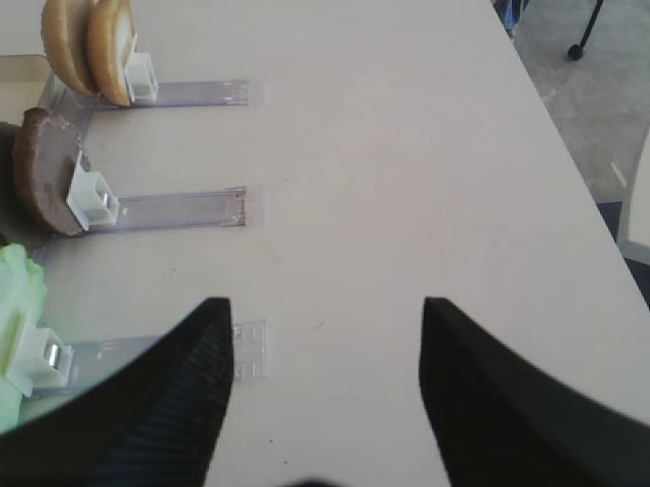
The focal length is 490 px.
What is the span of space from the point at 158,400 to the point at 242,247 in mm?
272

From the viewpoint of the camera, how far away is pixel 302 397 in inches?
11.10

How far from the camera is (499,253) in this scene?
1.162 feet

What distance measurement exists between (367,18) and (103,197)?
345 millimetres

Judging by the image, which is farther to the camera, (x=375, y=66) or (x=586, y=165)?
(x=586, y=165)

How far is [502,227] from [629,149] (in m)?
1.425

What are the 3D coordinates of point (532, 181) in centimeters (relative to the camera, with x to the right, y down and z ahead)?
(16.4, -3.8, 39.9)

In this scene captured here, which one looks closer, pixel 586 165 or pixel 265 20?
pixel 265 20

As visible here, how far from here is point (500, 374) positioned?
0.272ft

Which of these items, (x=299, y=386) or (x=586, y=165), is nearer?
(x=299, y=386)

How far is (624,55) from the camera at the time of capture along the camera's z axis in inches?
72.61

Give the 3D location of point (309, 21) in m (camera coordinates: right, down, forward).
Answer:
(-0.020, -0.217, 0.524)

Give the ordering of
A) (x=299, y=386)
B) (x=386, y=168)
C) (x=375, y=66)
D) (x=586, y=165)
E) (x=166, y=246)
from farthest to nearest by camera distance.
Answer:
(x=586, y=165)
(x=375, y=66)
(x=386, y=168)
(x=166, y=246)
(x=299, y=386)

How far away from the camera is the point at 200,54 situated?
1.578ft

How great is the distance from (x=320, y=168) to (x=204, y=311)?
297mm

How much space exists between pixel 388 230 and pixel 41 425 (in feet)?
1.003

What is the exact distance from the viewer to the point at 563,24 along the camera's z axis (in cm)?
197.3

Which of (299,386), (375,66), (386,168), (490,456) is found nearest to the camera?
(490,456)

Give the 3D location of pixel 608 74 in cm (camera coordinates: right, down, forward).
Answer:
(99.5, -54.5, 177.1)

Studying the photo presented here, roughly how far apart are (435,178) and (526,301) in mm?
119

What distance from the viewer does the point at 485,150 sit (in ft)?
1.370

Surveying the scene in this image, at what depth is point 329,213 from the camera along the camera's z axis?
366 mm

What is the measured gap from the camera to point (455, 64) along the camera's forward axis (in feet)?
1.602
